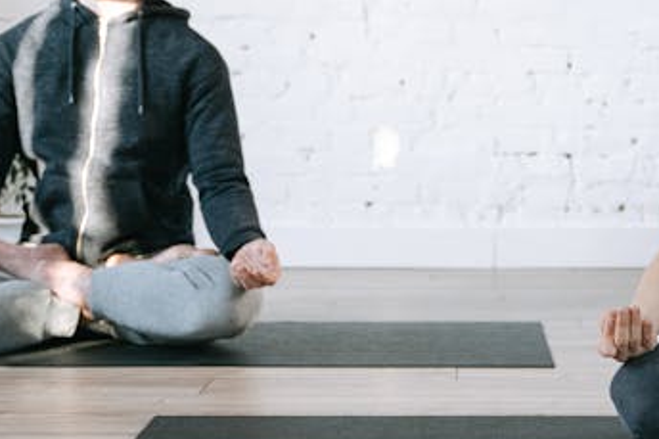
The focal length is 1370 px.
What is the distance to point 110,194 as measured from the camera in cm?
313

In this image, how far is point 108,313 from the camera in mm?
3025

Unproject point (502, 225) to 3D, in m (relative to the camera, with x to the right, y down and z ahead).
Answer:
(0.61, 0.02, 4.82)

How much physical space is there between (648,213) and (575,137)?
0.38 m

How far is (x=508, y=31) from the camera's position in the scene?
476 centimetres

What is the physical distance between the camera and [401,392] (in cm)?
254

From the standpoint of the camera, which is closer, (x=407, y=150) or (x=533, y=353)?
(x=533, y=353)

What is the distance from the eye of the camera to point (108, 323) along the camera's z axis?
3080mm

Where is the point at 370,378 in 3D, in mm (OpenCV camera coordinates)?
(81, 306, 2674)

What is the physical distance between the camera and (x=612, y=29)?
15.5 ft

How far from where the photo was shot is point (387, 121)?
4.82 meters

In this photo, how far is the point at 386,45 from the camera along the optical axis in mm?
4791

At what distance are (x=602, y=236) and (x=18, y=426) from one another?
9.45 ft

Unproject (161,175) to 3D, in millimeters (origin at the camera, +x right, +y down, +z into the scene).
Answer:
(-379, -102, 3186)

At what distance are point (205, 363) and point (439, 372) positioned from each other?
1.57 feet

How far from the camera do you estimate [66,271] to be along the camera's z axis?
3.10m

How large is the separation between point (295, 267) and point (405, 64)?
802mm

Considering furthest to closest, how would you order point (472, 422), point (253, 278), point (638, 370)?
point (253, 278) → point (472, 422) → point (638, 370)

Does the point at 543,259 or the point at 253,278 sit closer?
the point at 253,278

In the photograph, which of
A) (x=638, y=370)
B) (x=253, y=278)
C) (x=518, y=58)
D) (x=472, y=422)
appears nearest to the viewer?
(x=638, y=370)

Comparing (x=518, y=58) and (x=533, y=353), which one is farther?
(x=518, y=58)

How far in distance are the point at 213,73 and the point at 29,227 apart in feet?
1.88

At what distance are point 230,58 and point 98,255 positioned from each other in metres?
1.81
